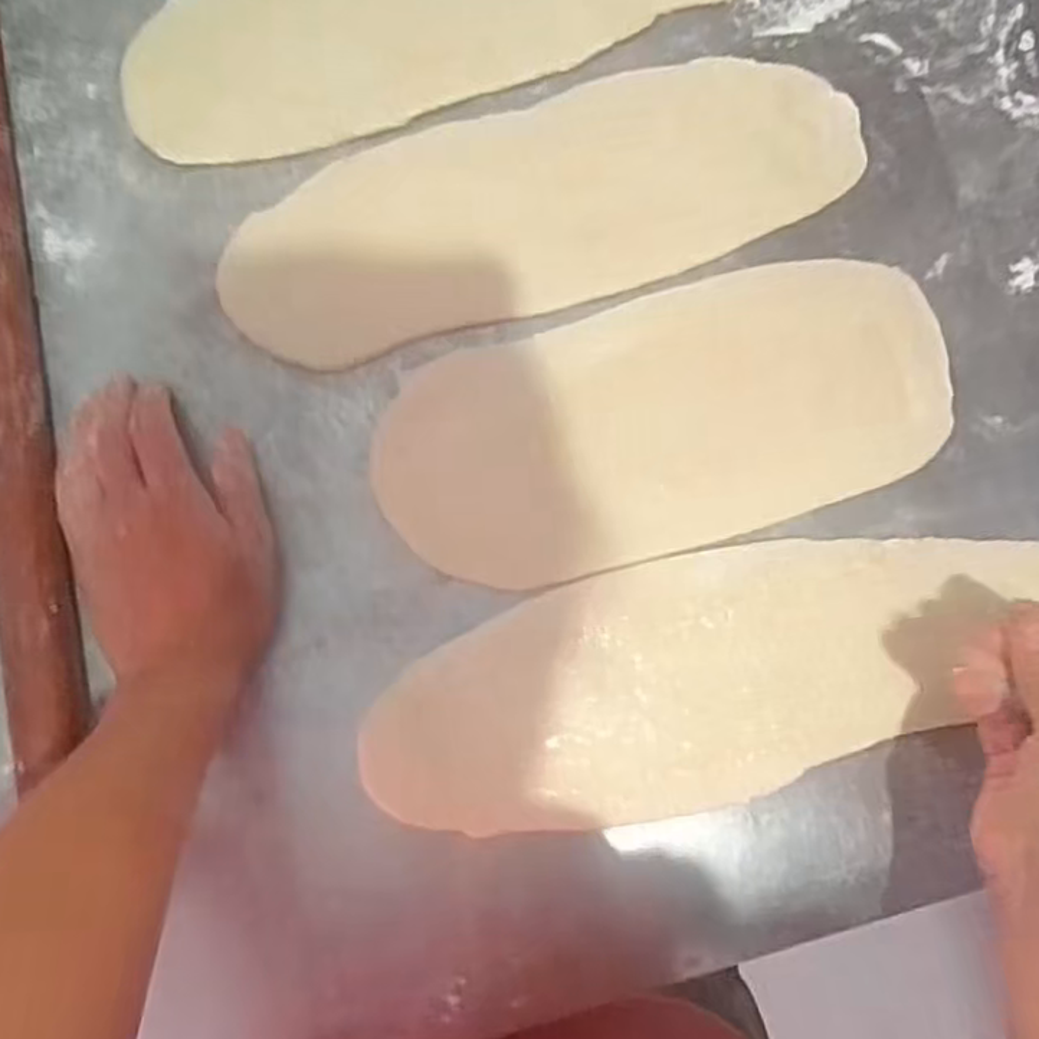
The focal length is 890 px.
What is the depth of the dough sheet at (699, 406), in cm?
44.6
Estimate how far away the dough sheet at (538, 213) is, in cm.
45.9
